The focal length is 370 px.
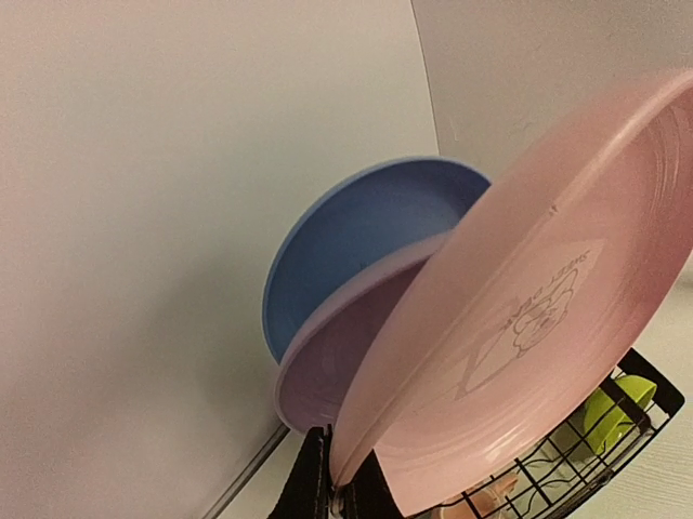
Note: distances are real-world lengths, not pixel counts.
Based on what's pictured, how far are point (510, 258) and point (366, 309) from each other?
0.395ft

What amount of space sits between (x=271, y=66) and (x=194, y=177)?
0.570 ft

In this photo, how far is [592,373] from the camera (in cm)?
17.2

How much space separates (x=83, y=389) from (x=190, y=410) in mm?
143

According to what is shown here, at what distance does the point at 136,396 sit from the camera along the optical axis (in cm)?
33.9

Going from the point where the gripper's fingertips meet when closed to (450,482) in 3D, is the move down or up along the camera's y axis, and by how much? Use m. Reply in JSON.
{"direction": "down", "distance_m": 0.065}

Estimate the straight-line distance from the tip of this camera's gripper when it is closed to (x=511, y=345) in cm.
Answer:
7.6

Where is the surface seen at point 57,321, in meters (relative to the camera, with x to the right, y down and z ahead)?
(-0.252, 0.062, 0.264)

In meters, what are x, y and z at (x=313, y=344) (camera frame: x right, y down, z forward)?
(-0.011, 0.043, 0.171)

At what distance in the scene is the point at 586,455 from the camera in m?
0.34

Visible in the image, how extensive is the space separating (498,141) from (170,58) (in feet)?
2.25

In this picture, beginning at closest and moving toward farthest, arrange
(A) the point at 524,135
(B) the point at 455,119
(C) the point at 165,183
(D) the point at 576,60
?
(C) the point at 165,183, (D) the point at 576,60, (A) the point at 524,135, (B) the point at 455,119

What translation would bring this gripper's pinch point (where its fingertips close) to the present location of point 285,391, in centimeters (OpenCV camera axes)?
(-2.6, 1.8, 8.7)

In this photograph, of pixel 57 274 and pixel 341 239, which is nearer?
pixel 341 239

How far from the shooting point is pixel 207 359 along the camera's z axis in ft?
1.35

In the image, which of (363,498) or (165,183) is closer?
(363,498)

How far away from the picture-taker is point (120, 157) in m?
0.29

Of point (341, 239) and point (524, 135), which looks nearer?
point (341, 239)

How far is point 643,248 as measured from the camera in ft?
0.41

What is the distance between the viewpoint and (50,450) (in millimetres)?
254

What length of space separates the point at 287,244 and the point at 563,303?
139 mm

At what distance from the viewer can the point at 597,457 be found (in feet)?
1.09

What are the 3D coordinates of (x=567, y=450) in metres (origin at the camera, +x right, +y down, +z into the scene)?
(0.291, 0.248, 0.355)

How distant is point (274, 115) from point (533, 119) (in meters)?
0.55

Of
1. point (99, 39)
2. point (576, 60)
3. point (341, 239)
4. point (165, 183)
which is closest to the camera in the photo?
point (341, 239)

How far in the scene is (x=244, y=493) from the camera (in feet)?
1.46

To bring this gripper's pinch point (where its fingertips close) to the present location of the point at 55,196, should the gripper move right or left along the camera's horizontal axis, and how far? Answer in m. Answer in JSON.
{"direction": "left", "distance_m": 0.239}
